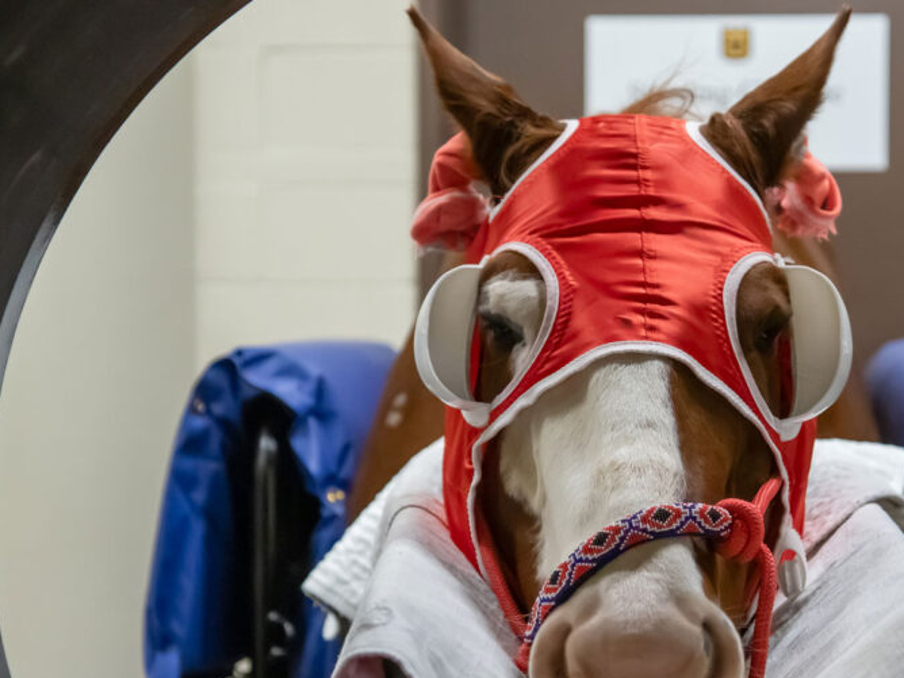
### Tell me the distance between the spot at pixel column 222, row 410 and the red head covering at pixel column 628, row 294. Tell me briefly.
They're about 1.05 m apart.

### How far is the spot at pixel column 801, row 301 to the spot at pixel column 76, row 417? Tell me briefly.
Somewhere around 1.63 m.

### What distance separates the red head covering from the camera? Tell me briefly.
The camera is 1.49 m from the red head covering.

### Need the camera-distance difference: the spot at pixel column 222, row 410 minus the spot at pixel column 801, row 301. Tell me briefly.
The gap is 0.78 m.

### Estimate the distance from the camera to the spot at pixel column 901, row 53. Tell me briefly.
I'd estimate 3.26 m.

